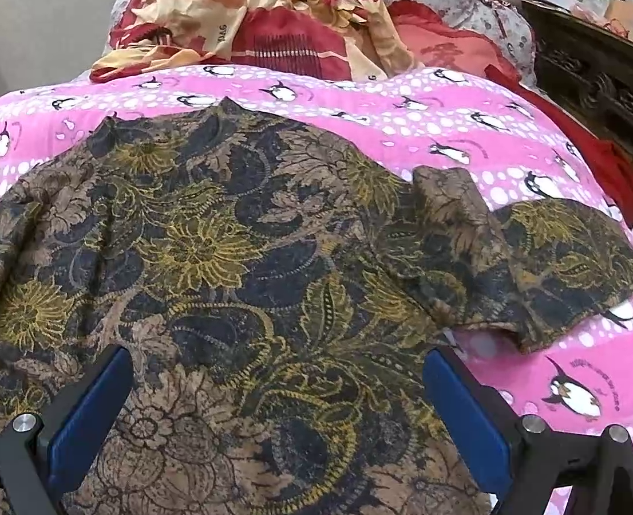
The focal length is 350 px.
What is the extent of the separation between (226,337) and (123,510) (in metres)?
0.122

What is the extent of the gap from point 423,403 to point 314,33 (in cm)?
76.0

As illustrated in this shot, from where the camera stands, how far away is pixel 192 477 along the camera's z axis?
0.147 meters

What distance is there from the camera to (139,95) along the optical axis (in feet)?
1.190

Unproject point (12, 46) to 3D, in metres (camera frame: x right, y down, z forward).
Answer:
(-1.332, -0.946, 0.892)

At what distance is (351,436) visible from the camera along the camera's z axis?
16.7 cm

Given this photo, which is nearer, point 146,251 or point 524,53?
point 146,251

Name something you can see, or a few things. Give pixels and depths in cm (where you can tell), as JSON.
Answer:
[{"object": "shirt", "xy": [228, 263], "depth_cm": 24.4}, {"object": "carved dark cabinet", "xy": [600, 69]}]

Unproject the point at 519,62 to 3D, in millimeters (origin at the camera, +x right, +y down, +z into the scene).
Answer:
(651, -586, 827)

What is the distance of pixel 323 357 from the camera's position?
0.652 ft

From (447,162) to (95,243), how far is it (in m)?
0.338

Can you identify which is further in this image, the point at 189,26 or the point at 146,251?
the point at 189,26

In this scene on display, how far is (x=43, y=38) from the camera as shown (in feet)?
3.027

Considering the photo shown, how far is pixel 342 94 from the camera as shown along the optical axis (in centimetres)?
45.4

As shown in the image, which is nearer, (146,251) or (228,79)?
(146,251)

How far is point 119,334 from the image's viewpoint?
19.8 centimetres

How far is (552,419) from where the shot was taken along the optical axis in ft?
0.571

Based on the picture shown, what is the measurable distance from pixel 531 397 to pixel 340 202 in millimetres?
207
